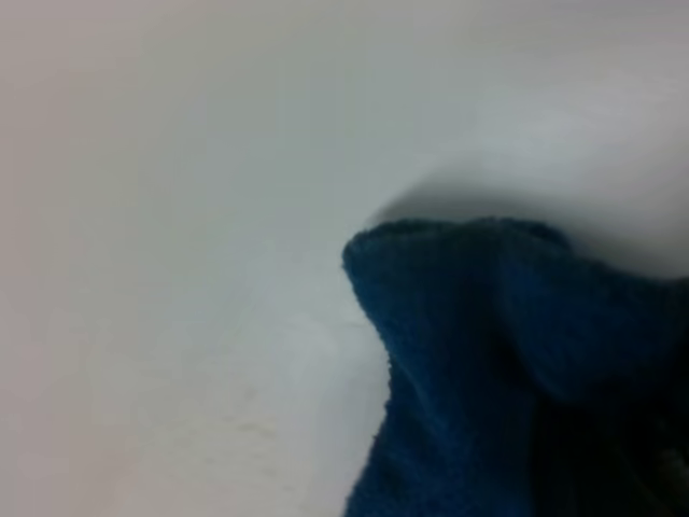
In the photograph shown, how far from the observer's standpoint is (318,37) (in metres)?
0.12

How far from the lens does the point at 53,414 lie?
0.550 feet

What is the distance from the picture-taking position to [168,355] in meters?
0.15

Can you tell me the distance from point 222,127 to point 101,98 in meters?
0.03

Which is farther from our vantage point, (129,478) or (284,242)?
(129,478)

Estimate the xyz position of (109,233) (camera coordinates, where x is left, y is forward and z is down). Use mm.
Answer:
(51, 146, -7)

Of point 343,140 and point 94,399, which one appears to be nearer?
point 343,140

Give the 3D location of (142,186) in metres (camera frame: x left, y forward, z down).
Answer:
(0.042, 0.140, -0.016)

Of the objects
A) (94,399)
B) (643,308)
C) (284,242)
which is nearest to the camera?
(643,308)

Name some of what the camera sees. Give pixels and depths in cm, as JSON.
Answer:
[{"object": "rag", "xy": [506, 378], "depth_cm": 11.9}]

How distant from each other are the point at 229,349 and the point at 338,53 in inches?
2.68

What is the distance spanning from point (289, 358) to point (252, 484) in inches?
1.42

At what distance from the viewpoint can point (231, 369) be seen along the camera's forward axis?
14.9cm

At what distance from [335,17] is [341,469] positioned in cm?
9.5

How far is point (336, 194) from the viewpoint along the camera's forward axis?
0.422 feet

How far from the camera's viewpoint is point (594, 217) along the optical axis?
11.8 centimetres

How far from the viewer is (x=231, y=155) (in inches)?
5.21

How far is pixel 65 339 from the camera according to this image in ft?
0.52
